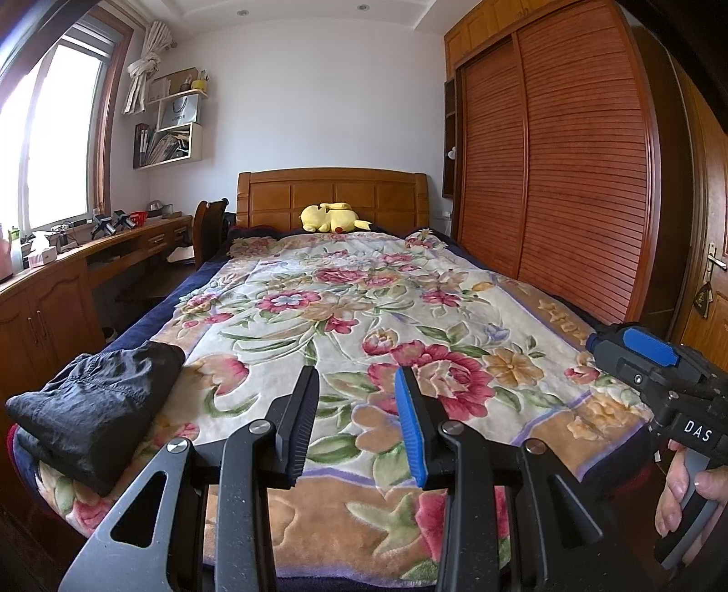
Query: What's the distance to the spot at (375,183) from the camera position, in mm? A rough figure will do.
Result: roughly 1699 mm
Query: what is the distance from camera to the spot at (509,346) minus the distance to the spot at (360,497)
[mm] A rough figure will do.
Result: roughly 320 mm
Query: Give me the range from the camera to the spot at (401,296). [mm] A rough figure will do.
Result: roughly 819 mm
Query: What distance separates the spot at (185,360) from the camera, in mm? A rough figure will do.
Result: roughly 489 mm
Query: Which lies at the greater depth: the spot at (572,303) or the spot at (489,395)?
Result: the spot at (572,303)
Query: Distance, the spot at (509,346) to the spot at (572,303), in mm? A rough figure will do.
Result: roughly 417 mm
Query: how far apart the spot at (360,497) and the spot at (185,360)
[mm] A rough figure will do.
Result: roughly 434 mm
